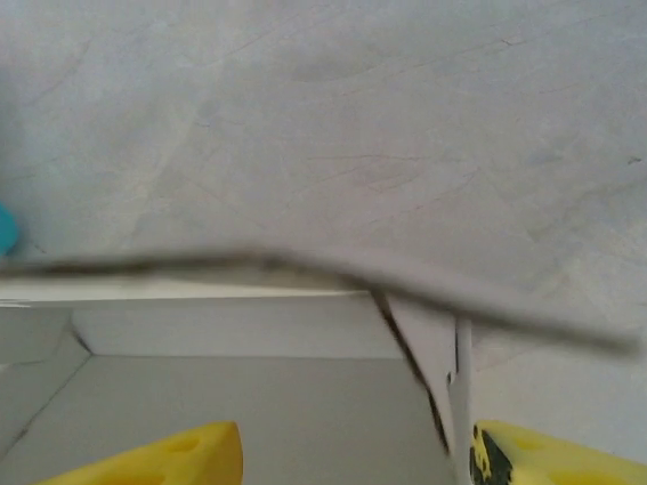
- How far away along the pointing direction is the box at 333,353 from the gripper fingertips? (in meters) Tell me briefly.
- Looking down the gripper's axis, the fingertips are behind the box at 333,353 by 0.099m.
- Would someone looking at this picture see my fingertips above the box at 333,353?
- No.
